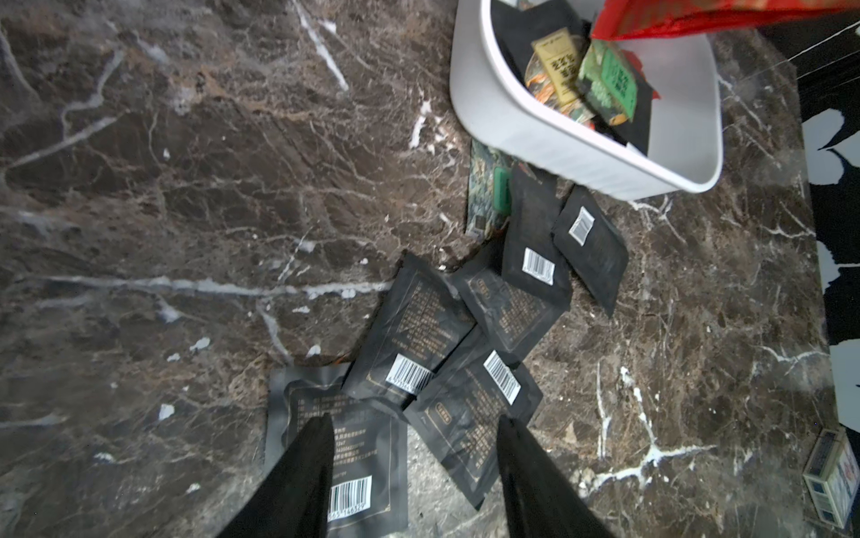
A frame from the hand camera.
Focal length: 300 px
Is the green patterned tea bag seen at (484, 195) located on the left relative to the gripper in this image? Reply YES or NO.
NO.
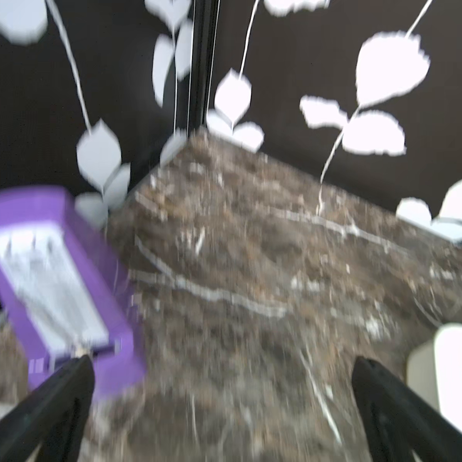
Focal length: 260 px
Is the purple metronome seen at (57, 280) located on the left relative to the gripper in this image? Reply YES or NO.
YES.
